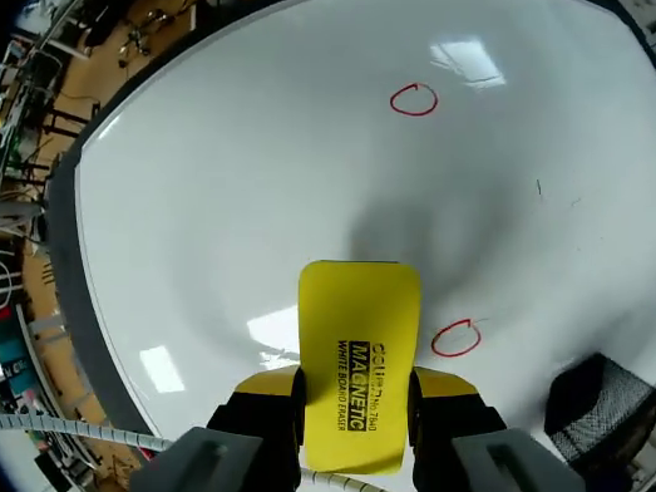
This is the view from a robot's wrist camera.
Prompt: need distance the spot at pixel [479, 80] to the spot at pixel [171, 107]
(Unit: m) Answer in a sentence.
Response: The 3D distance between the spot at pixel [479, 80] and the spot at pixel [171, 107] comes to 0.262 m.

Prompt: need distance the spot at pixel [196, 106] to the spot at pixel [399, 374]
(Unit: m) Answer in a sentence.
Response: The 3D distance between the spot at pixel [196, 106] and the spot at pixel [399, 374] comes to 0.240 m.

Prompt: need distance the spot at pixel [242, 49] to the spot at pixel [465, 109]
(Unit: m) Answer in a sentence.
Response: The 3D distance between the spot at pixel [242, 49] and the spot at pixel [465, 109] comes to 0.190 m.

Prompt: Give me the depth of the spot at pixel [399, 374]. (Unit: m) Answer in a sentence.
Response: The distance between the lens and the spot at pixel [399, 374] is 0.089 m.

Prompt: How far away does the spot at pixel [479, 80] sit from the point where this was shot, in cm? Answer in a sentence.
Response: The depth of the spot at pixel [479, 80] is 14.6 cm.

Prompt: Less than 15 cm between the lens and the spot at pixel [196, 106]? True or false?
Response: false

